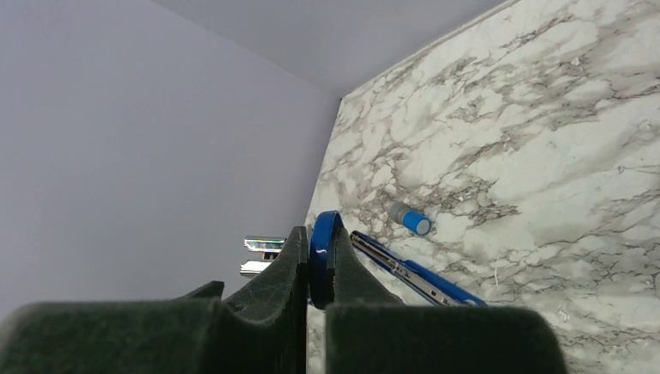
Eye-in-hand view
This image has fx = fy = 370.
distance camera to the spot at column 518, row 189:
42 cm
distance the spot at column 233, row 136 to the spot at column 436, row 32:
48 cm
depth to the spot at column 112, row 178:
73 cm
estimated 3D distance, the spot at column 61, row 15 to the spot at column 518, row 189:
85 cm
